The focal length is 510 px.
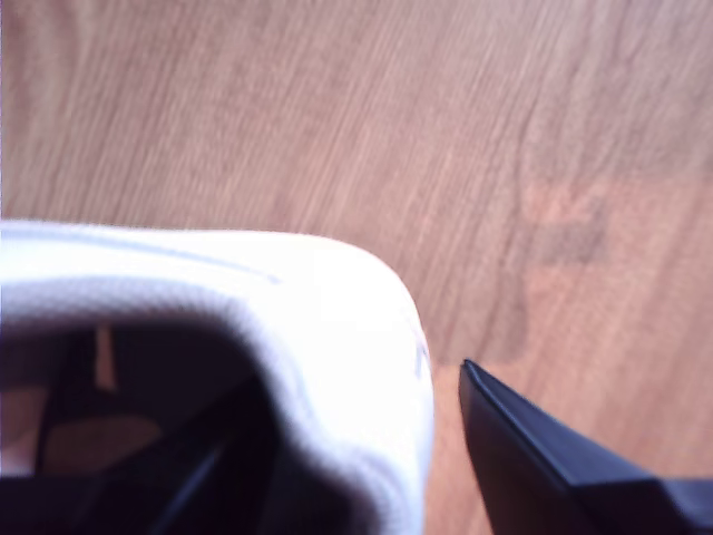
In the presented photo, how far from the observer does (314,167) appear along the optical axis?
17.0cm

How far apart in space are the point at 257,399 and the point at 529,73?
138 mm

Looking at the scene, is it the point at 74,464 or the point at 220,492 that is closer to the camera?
the point at 220,492

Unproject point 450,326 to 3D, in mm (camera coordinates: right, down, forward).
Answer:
(30, 20, 173)

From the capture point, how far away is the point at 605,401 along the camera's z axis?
17.5 centimetres

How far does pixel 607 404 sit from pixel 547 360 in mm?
26

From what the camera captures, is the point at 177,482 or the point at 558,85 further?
the point at 558,85

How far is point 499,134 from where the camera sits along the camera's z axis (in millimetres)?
172

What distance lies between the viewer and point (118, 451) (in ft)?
0.56

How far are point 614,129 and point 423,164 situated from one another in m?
0.07

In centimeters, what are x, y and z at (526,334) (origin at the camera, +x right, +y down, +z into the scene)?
(5.6, 2.3, 17.3)

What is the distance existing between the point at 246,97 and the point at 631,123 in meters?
0.13

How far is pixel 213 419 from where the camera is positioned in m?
0.10

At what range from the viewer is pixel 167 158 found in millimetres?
169

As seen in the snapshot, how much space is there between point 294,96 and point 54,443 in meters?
0.14

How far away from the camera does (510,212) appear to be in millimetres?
173

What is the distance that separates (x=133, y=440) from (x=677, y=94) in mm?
218

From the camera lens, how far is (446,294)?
0.566 feet

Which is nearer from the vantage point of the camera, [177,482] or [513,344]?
[177,482]

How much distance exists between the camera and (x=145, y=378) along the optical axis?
0.17 meters

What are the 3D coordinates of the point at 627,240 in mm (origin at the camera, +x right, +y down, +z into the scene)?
(90, -9, 174)
